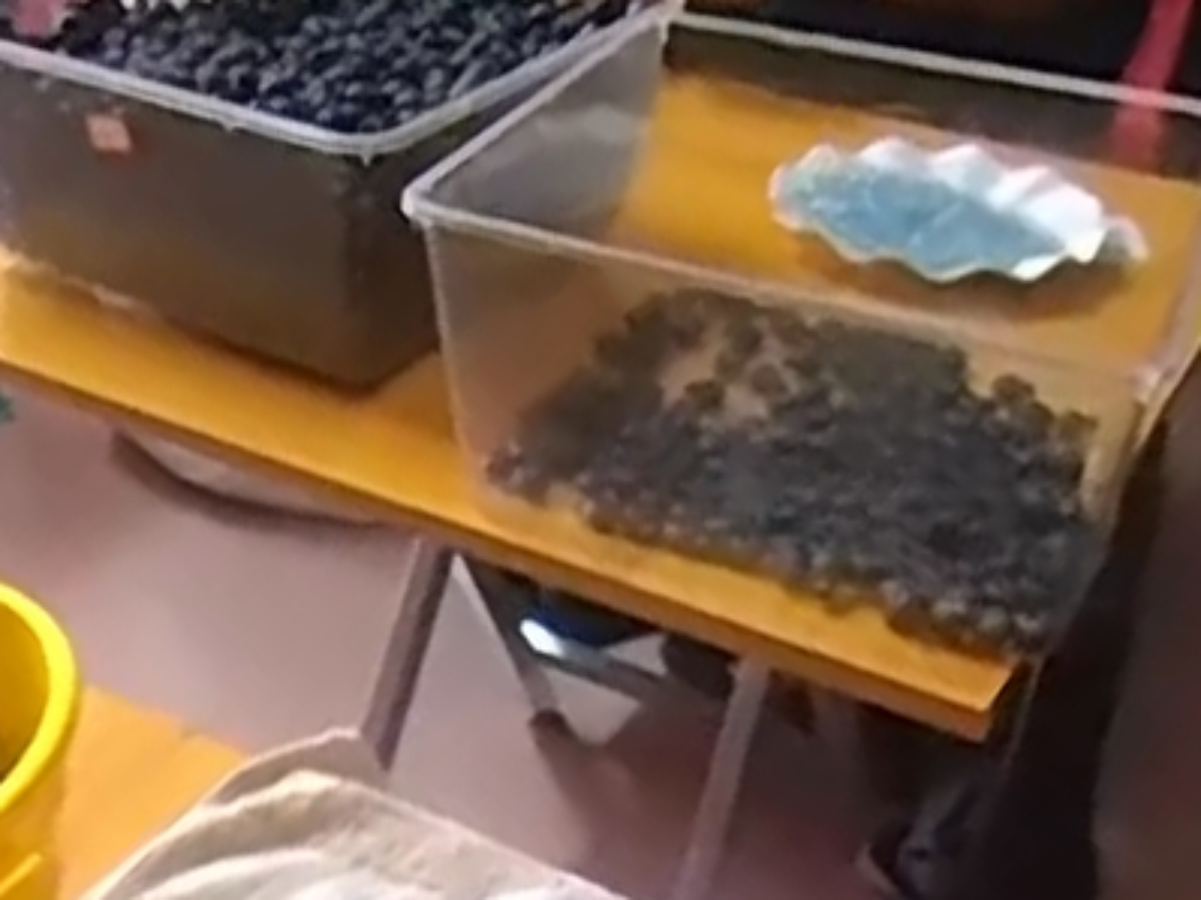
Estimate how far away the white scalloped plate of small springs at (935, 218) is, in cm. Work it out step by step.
Endpoints: (769, 200), (1141, 230)
Actual size ≈ 21.5 cm
Size in the image = √((1141 − 769)² + (230 − 200)²) = 373 px
Focal length ≈ 1870 px
Depth = focal length × actual size / size in the image = 1870 × 21.5 / 373 = 107.8 cm
